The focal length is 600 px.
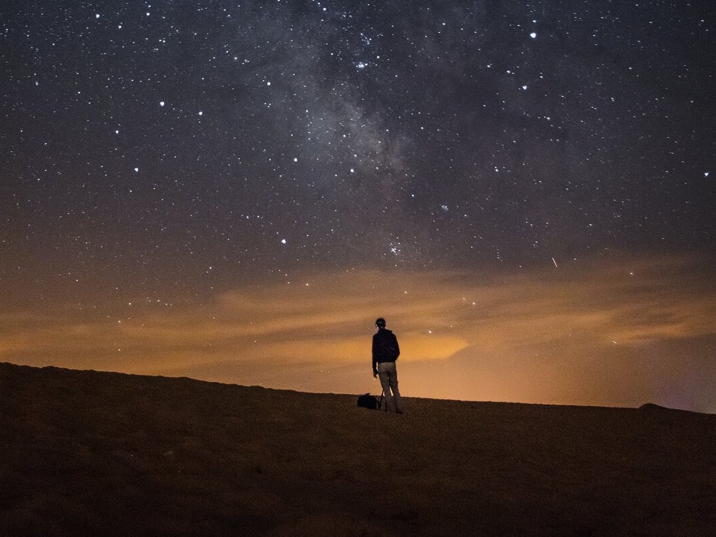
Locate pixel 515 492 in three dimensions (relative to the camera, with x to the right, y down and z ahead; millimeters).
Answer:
(1556, 2219, 5947)

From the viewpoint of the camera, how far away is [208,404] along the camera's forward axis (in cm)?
888

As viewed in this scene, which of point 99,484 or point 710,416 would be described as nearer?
point 99,484

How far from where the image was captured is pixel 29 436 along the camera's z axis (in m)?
5.68

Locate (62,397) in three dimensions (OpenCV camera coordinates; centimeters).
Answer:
(-381, 167, 768)

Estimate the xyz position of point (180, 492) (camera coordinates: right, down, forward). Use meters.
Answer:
(-1.42, 1.79, 4.77)

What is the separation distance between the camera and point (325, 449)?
6.94 metres

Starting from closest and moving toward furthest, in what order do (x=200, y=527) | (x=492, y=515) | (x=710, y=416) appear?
(x=200, y=527) → (x=492, y=515) → (x=710, y=416)

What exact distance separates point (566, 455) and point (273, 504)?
4.85 meters

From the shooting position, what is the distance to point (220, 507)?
4.54 metres

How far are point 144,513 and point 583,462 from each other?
222 inches

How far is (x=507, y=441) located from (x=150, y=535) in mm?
6017

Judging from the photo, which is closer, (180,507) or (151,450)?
(180,507)

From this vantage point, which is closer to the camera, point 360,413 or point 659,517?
point 659,517

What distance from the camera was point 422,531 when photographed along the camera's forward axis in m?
4.57

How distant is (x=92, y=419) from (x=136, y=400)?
1.37 m

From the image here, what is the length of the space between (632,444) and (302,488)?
623 centimetres

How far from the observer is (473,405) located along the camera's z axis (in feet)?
43.3

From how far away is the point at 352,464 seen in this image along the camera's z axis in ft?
20.9

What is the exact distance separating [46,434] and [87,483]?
148 cm

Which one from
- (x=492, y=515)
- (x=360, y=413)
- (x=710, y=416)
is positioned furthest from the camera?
(x=710, y=416)

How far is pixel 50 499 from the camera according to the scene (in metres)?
4.19

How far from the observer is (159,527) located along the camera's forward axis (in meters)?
4.04
